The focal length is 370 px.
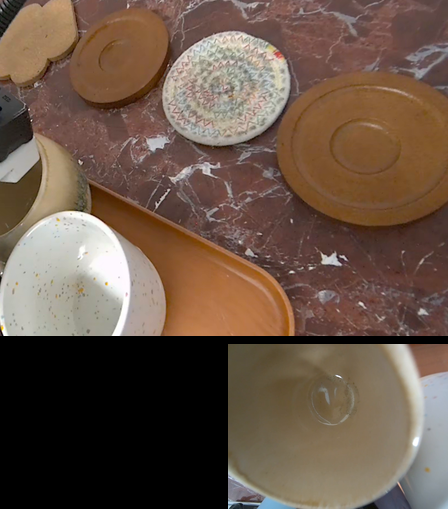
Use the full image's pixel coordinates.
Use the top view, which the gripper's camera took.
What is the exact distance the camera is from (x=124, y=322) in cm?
19.7

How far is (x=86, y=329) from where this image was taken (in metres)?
0.274

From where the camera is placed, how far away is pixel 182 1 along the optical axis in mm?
401

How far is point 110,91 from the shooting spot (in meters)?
0.362

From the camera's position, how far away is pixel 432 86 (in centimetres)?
33.1

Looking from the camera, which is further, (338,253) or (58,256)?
(338,253)

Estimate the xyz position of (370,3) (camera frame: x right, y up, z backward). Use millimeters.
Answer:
(109, 124, -364)

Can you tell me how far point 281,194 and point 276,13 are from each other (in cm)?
16.1

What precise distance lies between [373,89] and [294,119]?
55 mm

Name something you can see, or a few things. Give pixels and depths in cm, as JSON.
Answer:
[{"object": "cream-yellow cup", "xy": [50, 180], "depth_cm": 23.0}]

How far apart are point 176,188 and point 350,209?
0.123 m

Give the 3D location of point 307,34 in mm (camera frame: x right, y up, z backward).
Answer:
(63, 105, -362)

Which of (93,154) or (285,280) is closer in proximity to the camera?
(285,280)

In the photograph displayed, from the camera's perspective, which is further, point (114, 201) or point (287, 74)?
point (287, 74)

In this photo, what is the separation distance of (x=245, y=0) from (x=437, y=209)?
224 mm

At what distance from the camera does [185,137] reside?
0.334m

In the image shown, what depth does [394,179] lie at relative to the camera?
0.299 metres

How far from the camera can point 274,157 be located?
324 millimetres
